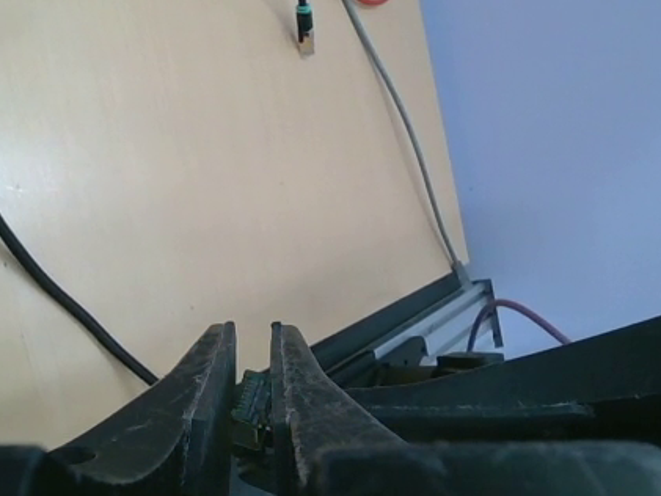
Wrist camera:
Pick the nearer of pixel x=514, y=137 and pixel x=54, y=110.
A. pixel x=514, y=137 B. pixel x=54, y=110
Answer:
B
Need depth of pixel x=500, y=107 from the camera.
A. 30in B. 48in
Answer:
A
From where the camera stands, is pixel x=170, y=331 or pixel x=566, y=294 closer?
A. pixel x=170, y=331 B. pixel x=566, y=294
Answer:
A
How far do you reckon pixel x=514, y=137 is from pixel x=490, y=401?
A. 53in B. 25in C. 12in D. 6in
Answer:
B
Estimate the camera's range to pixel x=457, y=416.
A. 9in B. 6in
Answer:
B
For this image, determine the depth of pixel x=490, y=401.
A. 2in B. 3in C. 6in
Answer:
C
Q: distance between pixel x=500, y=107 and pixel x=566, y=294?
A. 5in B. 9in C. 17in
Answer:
B
